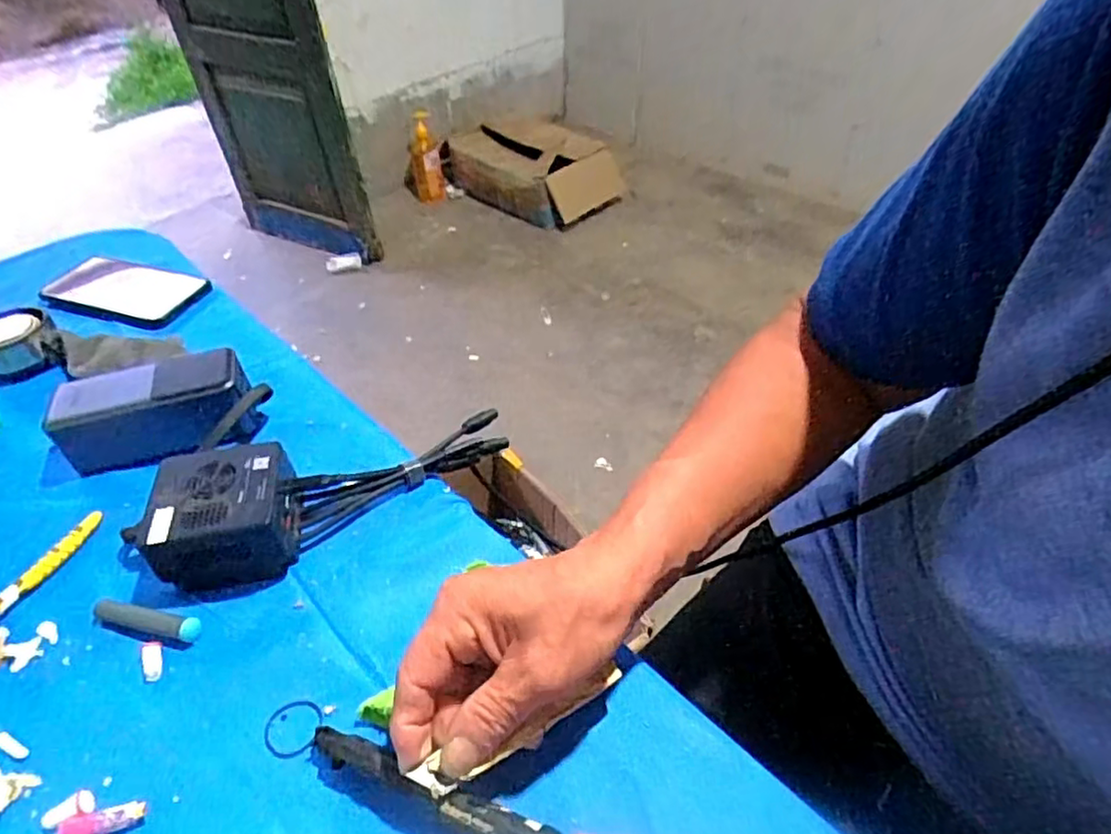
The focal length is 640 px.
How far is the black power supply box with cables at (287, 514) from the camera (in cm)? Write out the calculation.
Edge pixels: (145, 511), (508, 446)
True span ≈ 25.3 cm
Span in pixels = √((508 − 145)² + (511 − 446)²) = 369 px
Depth = focal length × true span ÷ span in pixels = 640 × 25.3 ÷ 369 = 43.9 cm
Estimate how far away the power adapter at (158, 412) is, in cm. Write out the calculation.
Edge pixels: (46, 436), (250, 388)
True span ≈ 16.0 cm
Span in pixels = √((250 − 46)² + (436 − 388)²) = 210 px
Depth = focal length × true span ÷ span in pixels = 640 × 16.0 ÷ 210 = 48.8 cm
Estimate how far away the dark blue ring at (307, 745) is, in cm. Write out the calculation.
Edge pixels: (264, 725), (320, 725)
True span ≈ 2.9 cm
Span in pixels = 320 − 264 = 56 px
Depth = focal length × true span ÷ span in pixels = 640 × 2.9 ÷ 56 = 33.1 cm
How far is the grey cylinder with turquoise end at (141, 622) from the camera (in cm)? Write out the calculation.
Edge pixels: (93, 611), (199, 633)
True span ≈ 6.4 cm
Span in pixels = √((199 − 93)² + (633 − 611)²) = 108 px
Depth = focal length × true span ÷ span in pixels = 640 × 6.4 ÷ 108 = 37.9 cm
